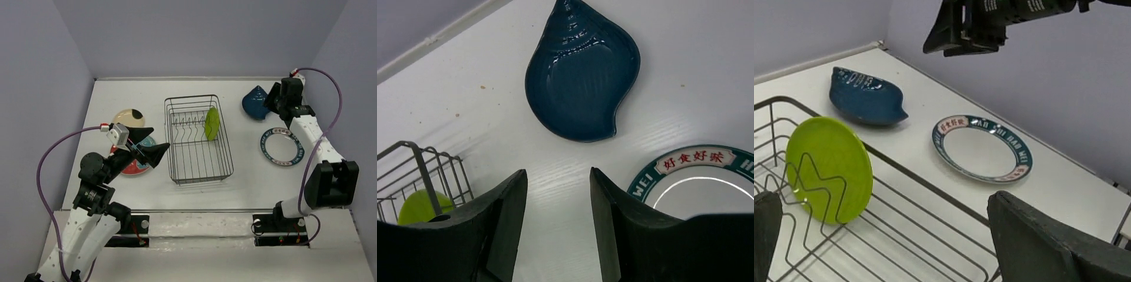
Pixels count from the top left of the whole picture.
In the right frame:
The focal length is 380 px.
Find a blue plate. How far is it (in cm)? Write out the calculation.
Location: (865, 95)
Opposite edges: (830, 90), (903, 109)
Apparent size = sqrt((903 - 830)**2 + (109 - 90)**2) = 75 px
True size ~ 15.0 cm
Distance from the camera = focal length * true size / apparent size = 380 * 15.0 / 75 = 76.0 cm
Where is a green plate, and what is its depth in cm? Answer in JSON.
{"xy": [829, 170], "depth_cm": 51.1}
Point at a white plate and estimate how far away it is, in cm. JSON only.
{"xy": [982, 150], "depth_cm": 73.8}
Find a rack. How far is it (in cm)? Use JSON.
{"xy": [878, 275], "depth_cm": 48.0}
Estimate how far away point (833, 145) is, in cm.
50.2
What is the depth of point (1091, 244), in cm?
8.8
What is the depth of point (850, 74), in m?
0.811
